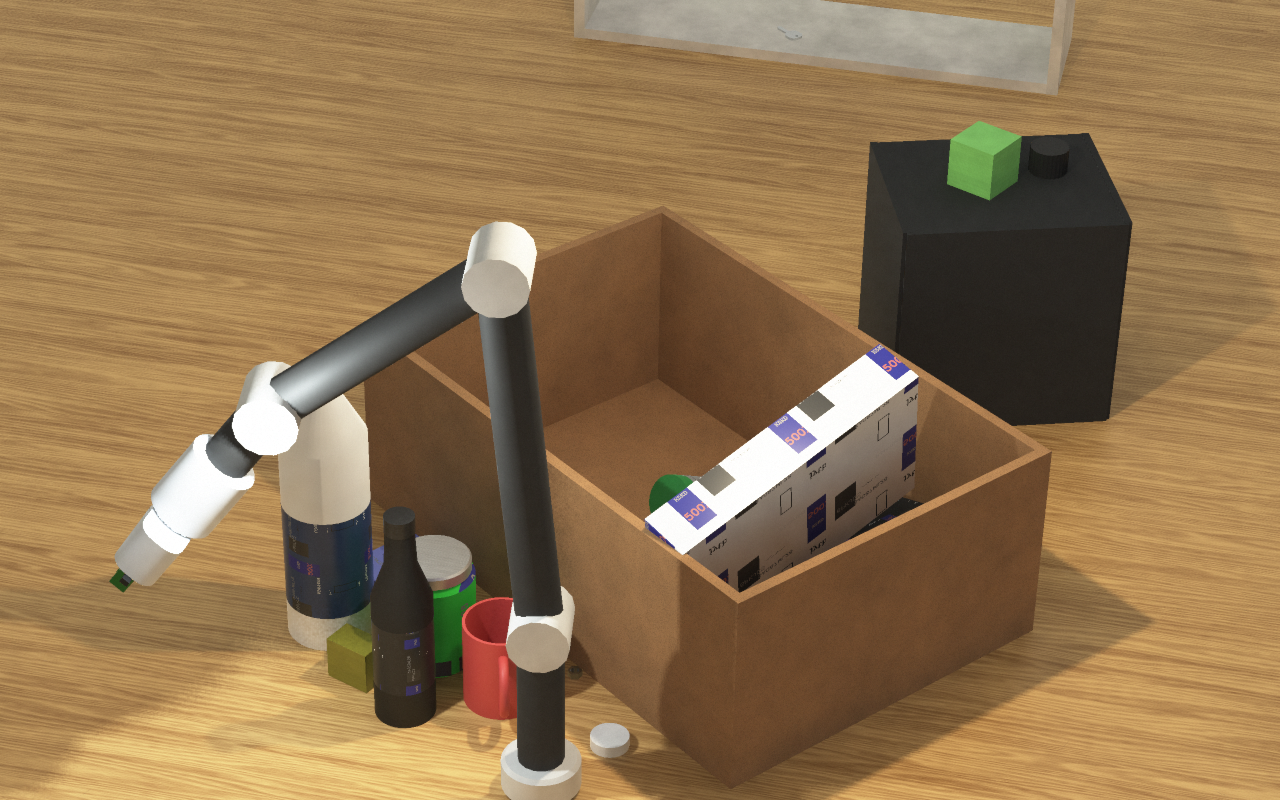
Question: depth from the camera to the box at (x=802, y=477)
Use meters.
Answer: ~2.93 m.

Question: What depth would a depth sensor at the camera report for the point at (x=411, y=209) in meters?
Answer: ~3.82 m.

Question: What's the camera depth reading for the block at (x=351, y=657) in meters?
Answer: ~3.02 m.

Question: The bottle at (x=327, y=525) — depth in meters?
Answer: ~3.00 m.

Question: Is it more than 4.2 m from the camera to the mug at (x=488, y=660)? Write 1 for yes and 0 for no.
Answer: 0

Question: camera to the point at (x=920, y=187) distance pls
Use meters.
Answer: ~3.37 m.

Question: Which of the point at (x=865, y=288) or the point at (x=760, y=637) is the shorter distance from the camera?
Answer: The point at (x=760, y=637).

